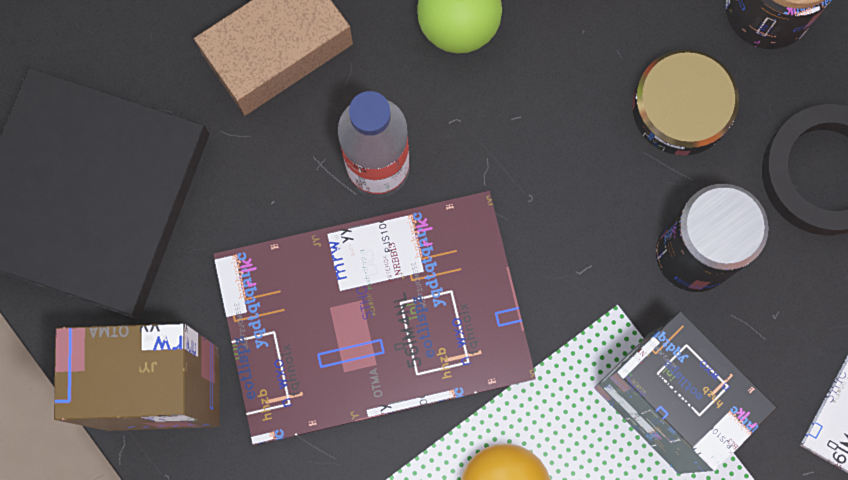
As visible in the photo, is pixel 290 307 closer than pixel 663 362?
No

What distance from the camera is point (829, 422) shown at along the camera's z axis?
1090mm

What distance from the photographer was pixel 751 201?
3.318ft

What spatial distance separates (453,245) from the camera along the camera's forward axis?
1.119 m

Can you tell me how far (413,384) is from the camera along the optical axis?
1097 millimetres

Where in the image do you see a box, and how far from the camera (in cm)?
(685, 397), 96.1 cm

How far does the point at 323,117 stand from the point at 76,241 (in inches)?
9.09

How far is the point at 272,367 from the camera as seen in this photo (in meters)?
1.100

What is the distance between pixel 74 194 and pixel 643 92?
47.9 cm

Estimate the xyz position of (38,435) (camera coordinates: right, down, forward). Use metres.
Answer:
(-0.491, 0.249, 1.709)

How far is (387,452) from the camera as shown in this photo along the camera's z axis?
1.098 m

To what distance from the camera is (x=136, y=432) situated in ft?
3.614

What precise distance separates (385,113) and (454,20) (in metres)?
0.164

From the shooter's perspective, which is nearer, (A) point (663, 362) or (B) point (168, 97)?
(A) point (663, 362)

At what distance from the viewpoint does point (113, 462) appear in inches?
43.19

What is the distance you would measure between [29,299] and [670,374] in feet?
1.748

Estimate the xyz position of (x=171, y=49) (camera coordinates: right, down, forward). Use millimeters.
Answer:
(-219, -165, 1163)
